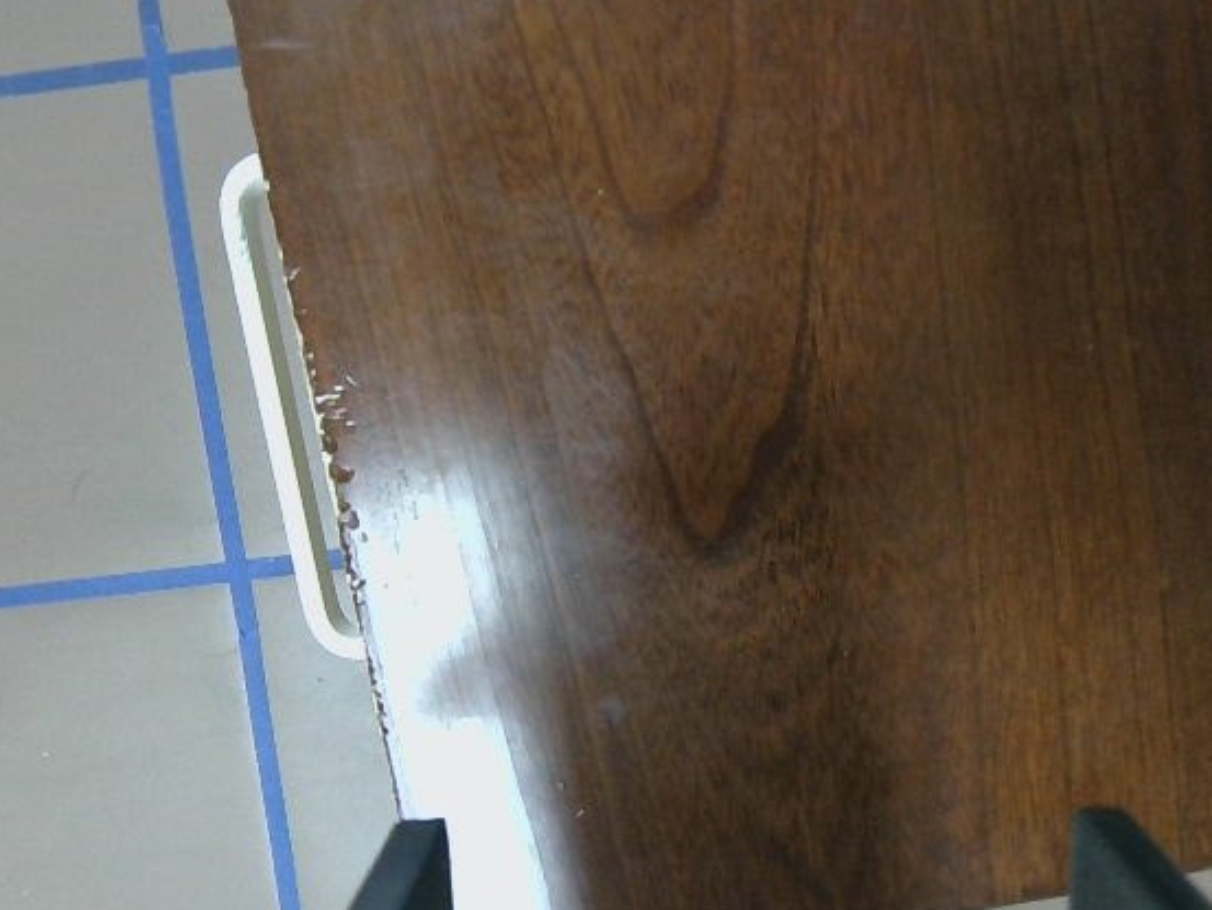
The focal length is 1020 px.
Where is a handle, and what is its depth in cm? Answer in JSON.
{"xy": [242, 191], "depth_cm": 32.6}
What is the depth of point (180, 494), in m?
0.495
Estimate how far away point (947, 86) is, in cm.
27.1
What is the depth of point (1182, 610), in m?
0.284
